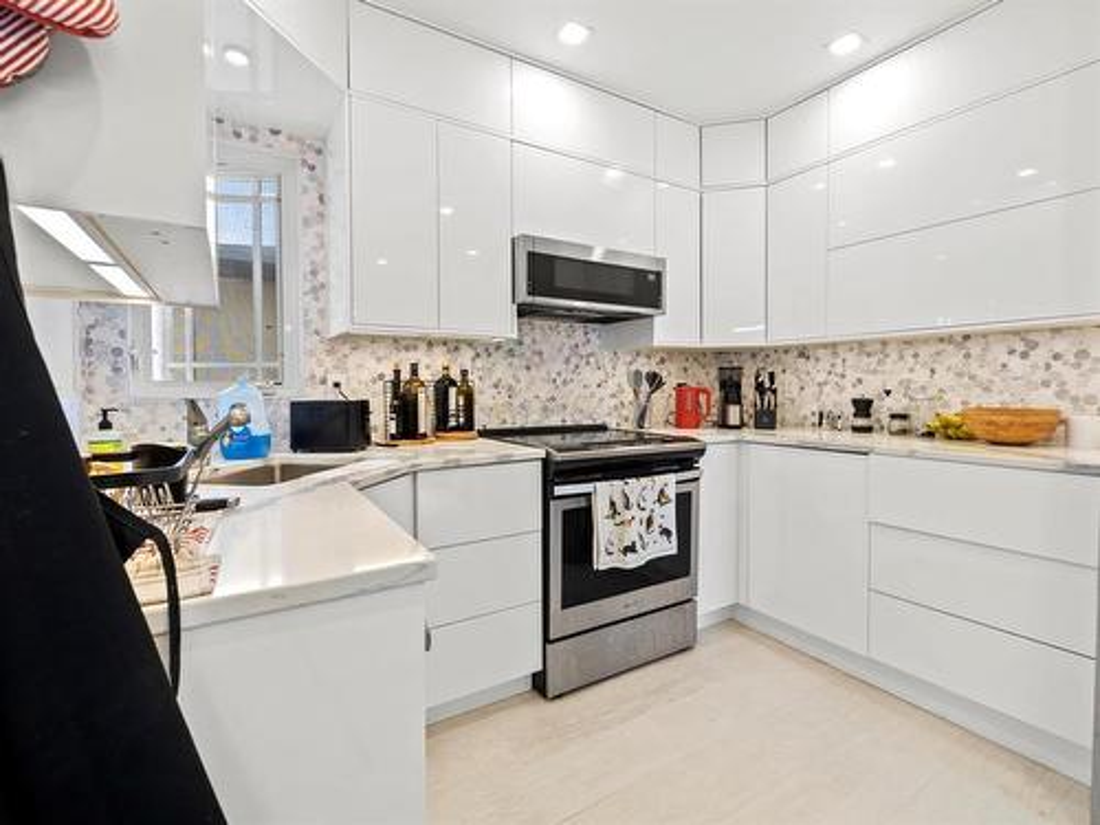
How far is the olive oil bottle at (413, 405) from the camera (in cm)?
233.2
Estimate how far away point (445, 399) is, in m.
2.500
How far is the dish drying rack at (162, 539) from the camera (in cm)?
77.3
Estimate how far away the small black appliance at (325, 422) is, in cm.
202.1
